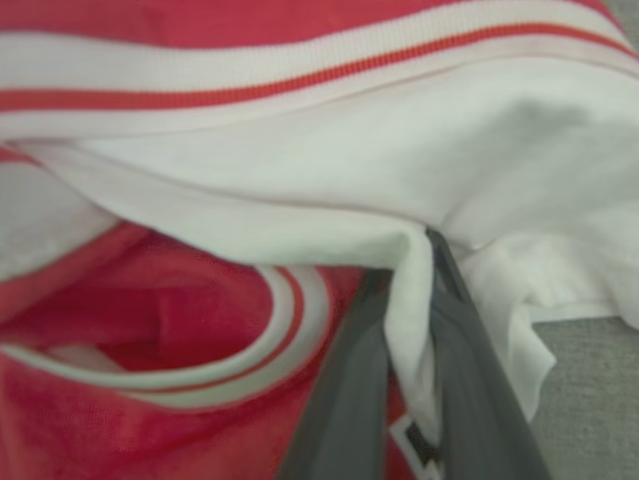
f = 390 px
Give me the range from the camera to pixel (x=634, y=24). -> 10.2cm
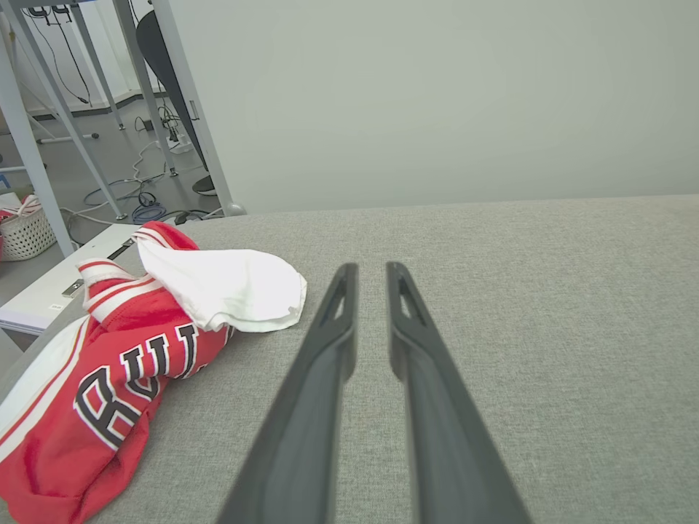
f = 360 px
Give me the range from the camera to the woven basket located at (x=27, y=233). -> 108.4cm
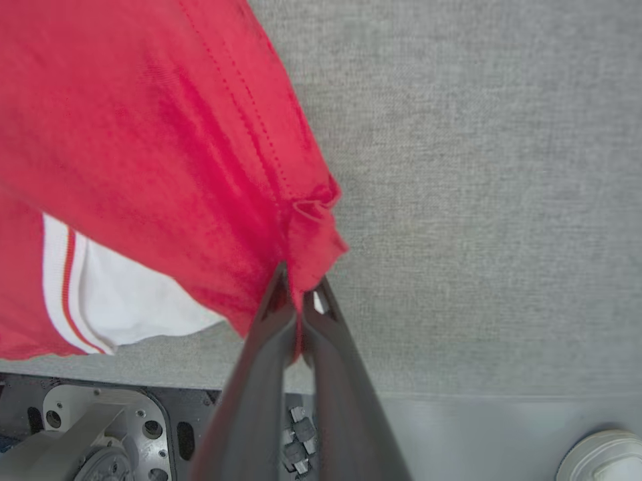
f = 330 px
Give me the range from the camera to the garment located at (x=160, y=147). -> 10.6cm
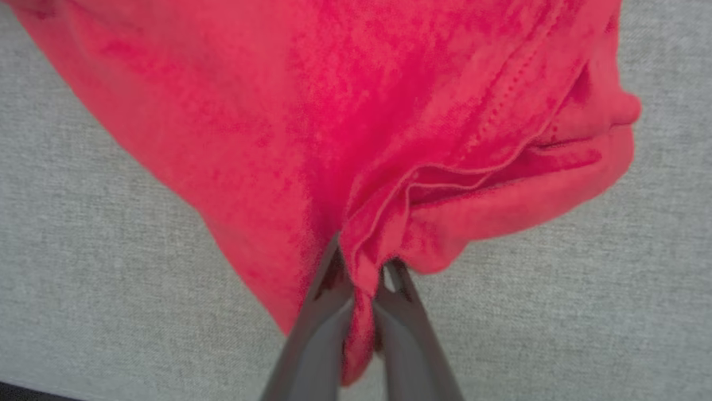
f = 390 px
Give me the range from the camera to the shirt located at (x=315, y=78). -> 12.1cm
